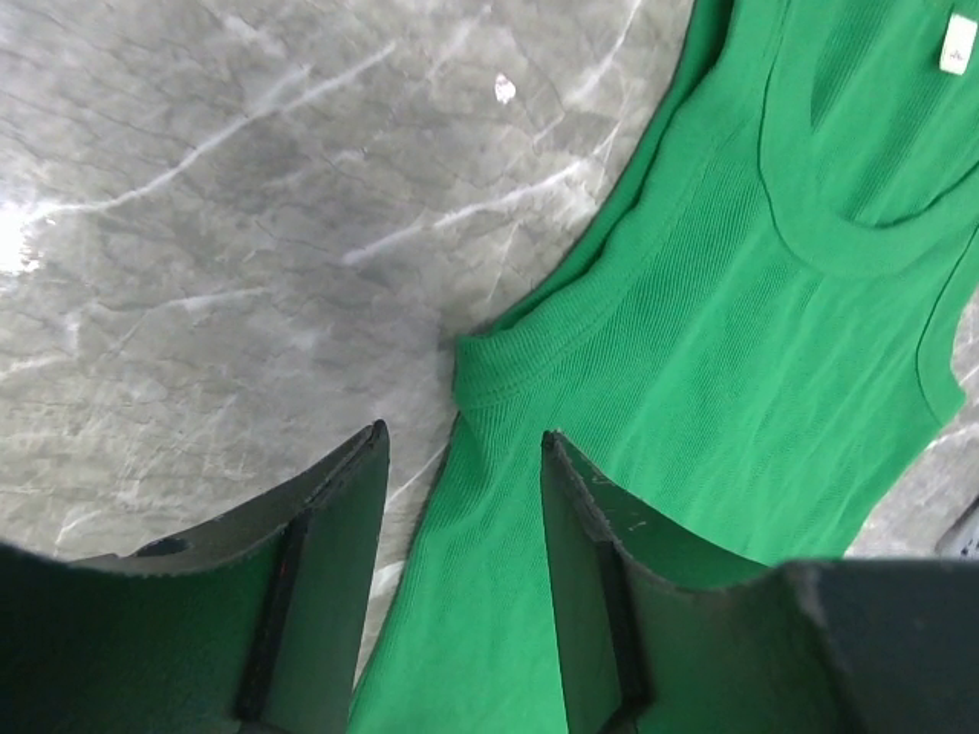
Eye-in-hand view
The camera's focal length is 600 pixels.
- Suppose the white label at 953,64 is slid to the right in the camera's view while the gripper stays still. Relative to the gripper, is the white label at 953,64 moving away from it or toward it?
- away from it
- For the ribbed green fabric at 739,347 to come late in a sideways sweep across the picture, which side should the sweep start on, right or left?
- left
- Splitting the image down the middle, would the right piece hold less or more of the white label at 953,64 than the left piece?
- more
